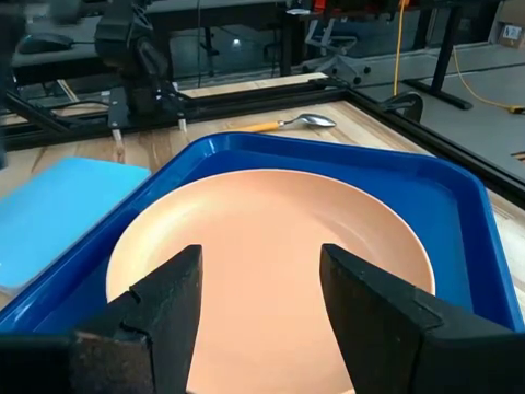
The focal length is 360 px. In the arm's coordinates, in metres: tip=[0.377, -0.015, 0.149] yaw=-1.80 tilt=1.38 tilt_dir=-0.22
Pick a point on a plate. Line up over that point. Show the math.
Plate: pixel (260, 215)
Where the gripper would land: below the picture
Offset right in the picture ≈ 0.011 m
Offset up in the picture ≈ 0.224 m
Picture right, in the arm's axes = (cos(yaw), sin(yaw)) = (cos(-1.80), sin(-1.80)) = (-0.227, -0.974)
Picture up, in the arm's axes = (-sin(yaw), cos(yaw)) = (0.974, -0.227)
Move = offset right × picture right + offset up × picture up = 0.011 × (-0.227, -0.974) + 0.224 × (0.974, -0.227) = (0.216, -0.062) m
Goal = tip + move = (0.377, -0.015) + (0.216, -0.062) = (0.593, -0.077) m
Length of the move = √(0.216² + (-0.062)²) = 0.225 m
Lined up already (within 0.02 m)? 0.225 ≥ 0.02, so no
